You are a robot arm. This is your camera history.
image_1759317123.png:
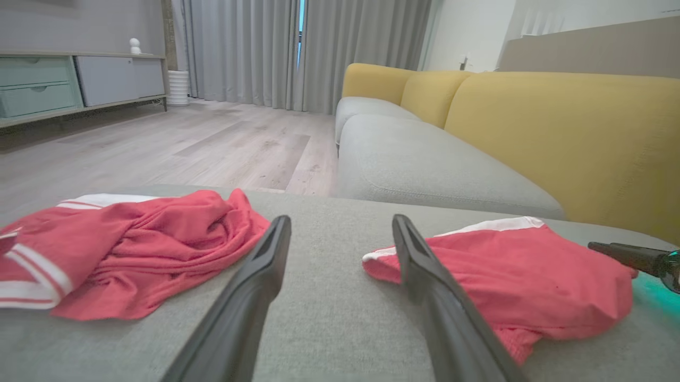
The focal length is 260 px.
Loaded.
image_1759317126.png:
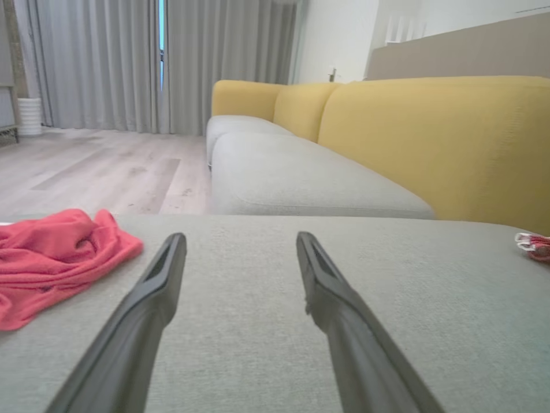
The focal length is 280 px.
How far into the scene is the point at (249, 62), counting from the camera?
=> about 3.50 meters
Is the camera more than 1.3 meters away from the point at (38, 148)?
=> yes
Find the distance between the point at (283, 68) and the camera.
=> about 3.62 meters
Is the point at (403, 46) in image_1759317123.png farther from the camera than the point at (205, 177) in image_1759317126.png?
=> yes
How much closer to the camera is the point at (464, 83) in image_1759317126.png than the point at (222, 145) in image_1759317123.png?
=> 0.98 meters
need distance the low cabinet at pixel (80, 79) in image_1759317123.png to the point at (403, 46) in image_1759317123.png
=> about 3.26 meters
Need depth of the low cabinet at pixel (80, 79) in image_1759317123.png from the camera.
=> about 1.59 meters
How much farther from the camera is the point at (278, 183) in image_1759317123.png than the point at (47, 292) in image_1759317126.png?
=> 1.14 meters
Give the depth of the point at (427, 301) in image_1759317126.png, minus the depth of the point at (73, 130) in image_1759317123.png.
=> -1.42 meters
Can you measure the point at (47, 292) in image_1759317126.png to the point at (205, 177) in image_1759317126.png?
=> about 1.79 meters
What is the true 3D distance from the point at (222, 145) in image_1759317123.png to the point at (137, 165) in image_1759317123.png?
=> about 0.57 meters
